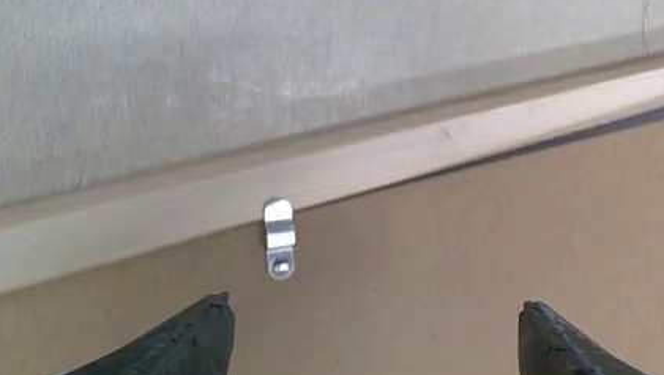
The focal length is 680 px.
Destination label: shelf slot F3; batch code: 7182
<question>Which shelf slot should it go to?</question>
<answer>It should go to shelf slot F3.</answer>
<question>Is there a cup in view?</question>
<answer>No, there is no cup in view.</answer>
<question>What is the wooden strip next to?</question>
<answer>The wooden strip is next to a flat brown board.</answer>
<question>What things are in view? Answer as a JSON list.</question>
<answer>["small metal clip", "wooden strip", "brown board", "grey textured surface", "two black gripper fingers"]</answer>
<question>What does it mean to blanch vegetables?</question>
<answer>Boil briefly, then cool in ice water</answer>
<question>What's farther from the viewpoint: the surface at (x=593, y=268) or the small metal clip at (x=278, y=240)?</question>
<answer>The surface at (x=593, y=268)</answer>
<question>Is it more than 300 mm from the camera to the surface at (x=406, y=142)? (Y/N)</question>
<answer>N</answer>
